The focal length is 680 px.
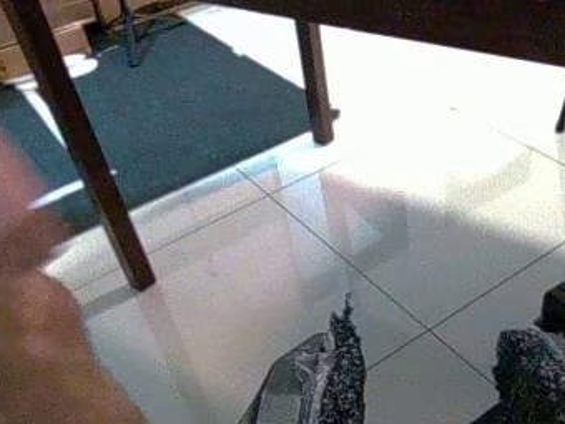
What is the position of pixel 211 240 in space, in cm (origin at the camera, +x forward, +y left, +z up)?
(132.8, 13.3, -5.6)

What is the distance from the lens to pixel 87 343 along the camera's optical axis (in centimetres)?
60.5

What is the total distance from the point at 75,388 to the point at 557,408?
1.824 ft

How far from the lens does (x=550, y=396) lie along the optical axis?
3.10 inches

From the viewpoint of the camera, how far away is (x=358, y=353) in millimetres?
98

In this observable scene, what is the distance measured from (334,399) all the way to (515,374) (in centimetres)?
2.7

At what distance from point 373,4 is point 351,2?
0.077ft

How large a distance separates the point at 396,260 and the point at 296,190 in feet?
1.006

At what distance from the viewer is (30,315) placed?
531mm

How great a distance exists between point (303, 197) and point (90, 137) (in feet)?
1.468

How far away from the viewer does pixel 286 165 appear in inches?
58.28

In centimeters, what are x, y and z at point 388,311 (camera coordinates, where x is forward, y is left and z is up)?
(109.5, -17.5, -16.4)

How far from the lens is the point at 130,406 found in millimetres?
651

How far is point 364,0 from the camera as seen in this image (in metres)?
0.592

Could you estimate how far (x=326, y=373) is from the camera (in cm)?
8.6

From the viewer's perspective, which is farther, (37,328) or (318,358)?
(37,328)

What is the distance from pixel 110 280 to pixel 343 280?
1.446 ft

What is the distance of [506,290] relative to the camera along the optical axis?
3.524ft

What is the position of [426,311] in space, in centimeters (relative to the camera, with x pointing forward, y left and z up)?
(107.7, -23.6, -16.2)
